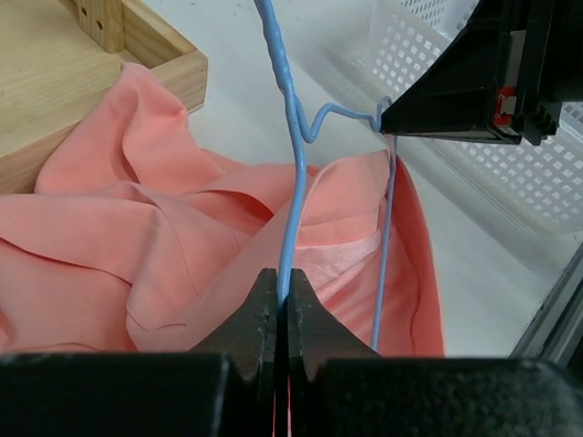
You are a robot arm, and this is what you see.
Operator: What is the distance between the camera and the spot at <98, 239>? Report lengths in millimetres.
Robot: 233 mm
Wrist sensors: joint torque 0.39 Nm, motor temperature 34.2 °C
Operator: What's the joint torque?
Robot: 0.39 Nm
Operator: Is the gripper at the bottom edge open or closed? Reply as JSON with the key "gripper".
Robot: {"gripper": "closed"}
Operator: What's the as-the-crow-flies distance from the spot at pixel <42, 14> to the spot at <98, 239>? Report lengths in millimetres.
Robot: 299 mm
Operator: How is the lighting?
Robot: Fairly even, without harsh glare
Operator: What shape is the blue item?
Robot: It is long, thin and curvy, like a cord.
